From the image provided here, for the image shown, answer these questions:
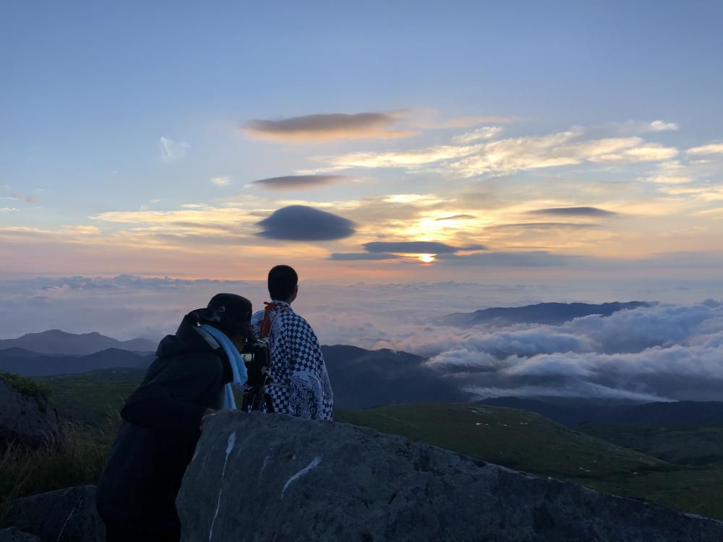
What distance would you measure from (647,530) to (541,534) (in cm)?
71

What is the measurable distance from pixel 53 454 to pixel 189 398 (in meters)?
5.88

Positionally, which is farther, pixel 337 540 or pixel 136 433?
pixel 136 433

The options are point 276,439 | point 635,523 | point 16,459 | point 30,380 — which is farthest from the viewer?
point 30,380

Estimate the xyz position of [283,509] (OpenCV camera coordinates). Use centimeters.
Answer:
(-58, 177, 419)

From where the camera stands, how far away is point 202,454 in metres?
4.88

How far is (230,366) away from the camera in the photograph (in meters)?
5.08

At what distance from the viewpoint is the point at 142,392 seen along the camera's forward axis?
4.57 meters

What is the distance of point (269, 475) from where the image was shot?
441 cm

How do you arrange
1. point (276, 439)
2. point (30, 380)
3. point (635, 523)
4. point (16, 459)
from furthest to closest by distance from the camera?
point (30, 380) → point (16, 459) → point (276, 439) → point (635, 523)

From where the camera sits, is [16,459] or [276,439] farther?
[16,459]

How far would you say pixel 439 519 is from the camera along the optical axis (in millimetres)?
3818

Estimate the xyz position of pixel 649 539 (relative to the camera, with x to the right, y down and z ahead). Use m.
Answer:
(1.91, 1.78, 3.73)

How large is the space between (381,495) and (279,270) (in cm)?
438

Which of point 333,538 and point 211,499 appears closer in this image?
point 333,538

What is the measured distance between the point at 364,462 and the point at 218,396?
170cm

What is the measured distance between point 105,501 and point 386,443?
2462 millimetres

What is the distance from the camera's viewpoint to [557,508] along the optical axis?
3838 mm

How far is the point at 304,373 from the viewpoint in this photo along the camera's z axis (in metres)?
7.28

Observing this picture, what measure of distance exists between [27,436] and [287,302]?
6652 mm

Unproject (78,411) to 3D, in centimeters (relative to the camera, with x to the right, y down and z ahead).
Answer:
(-1649, 819, 3288)

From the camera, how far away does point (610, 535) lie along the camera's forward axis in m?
3.75

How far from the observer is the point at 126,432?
4836mm
